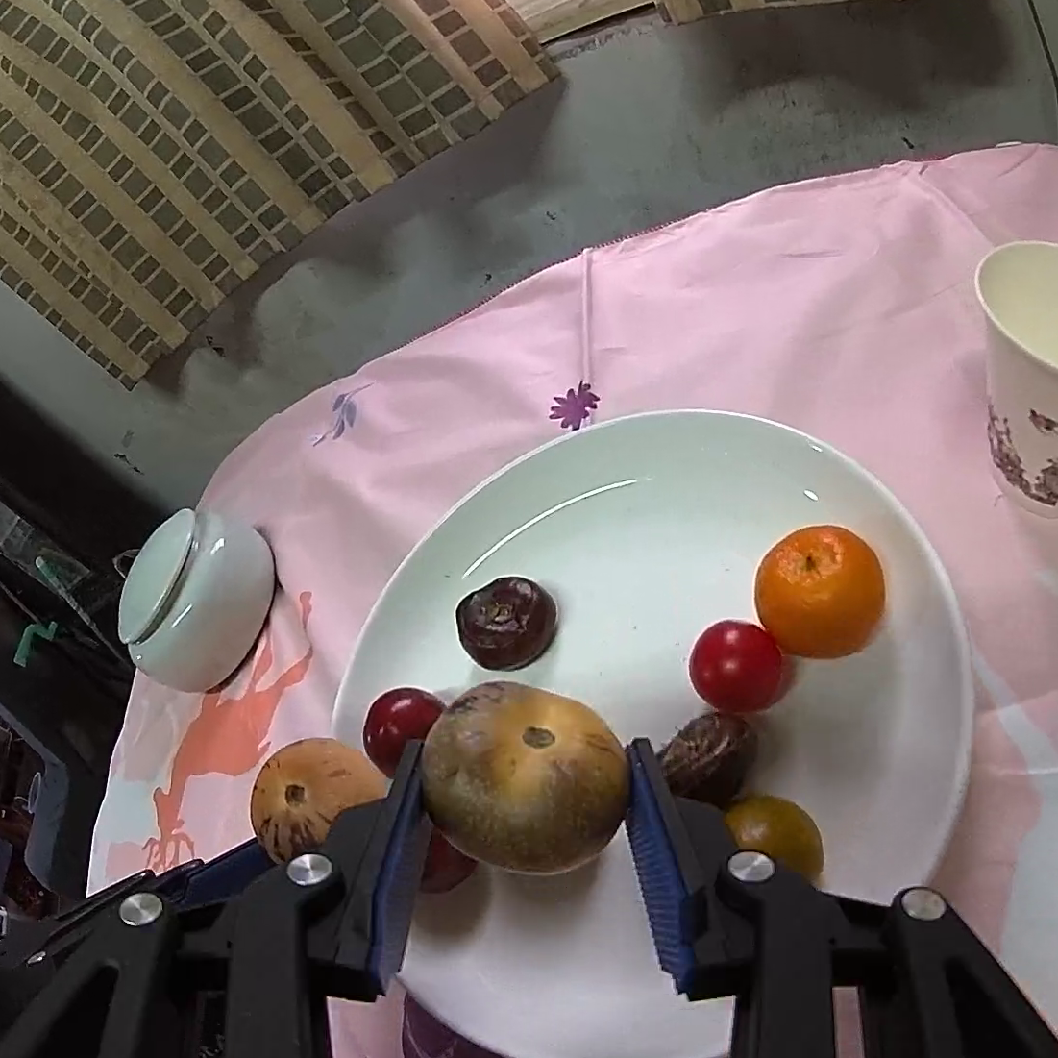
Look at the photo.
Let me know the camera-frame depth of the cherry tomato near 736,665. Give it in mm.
Around 180 mm.

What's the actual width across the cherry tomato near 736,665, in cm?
Around 3.1 cm.

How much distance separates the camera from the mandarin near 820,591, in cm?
Around 16.8 cm.

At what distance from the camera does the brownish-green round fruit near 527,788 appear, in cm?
Around 9.9 cm.

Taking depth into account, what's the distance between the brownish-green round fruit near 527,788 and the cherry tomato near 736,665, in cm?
Around 10.5 cm.

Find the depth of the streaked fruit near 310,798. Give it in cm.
Around 14.4 cm.

